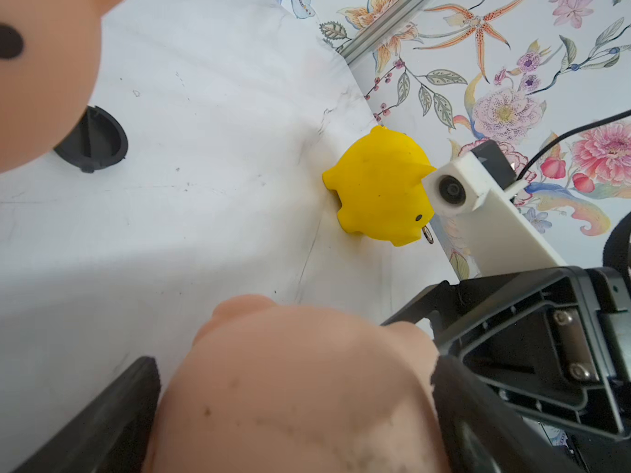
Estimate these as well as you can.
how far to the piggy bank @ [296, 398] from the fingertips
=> Estimated at 2.5 centimeters.
